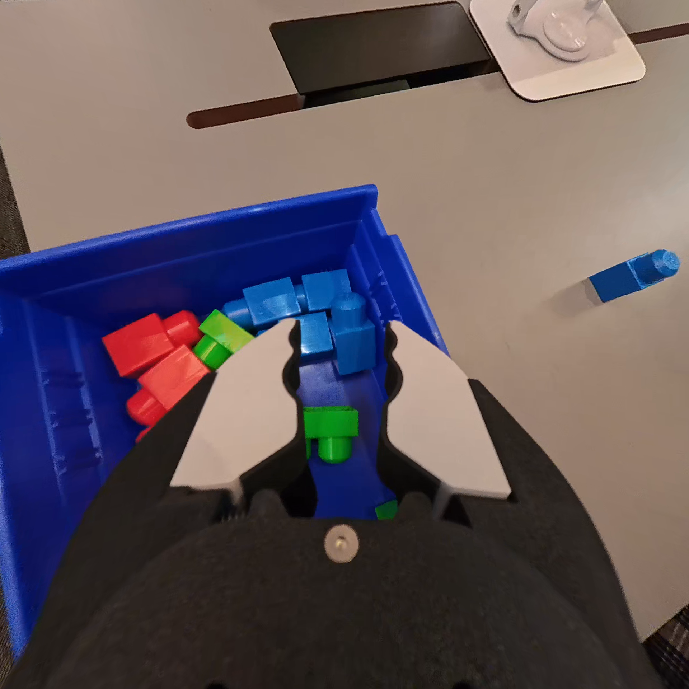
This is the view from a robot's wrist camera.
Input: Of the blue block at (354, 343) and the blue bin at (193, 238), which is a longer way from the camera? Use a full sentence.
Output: Of the pair the blue block at (354, 343) and the blue bin at (193, 238), the one farther out is the blue block.
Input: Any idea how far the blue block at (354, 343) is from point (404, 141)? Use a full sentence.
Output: distance from the blue block at (354, 343) to point (404, 141) is roughly 24.8 centimeters
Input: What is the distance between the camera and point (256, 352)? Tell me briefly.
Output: From the lens, point (256, 352) is about 10.2 centimeters away.
